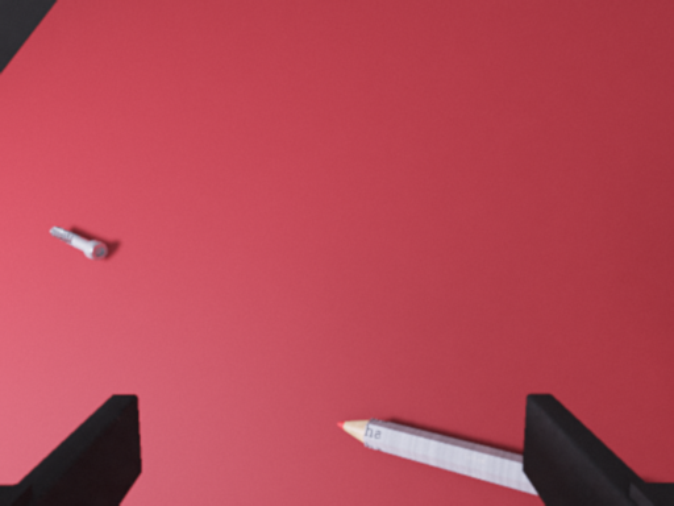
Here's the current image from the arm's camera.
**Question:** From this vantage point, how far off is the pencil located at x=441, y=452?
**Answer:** That's 17.5 cm.

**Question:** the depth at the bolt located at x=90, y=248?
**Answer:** Close to 30.8 cm.

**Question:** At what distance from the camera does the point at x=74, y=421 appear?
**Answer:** About 26.8 cm from the camera.

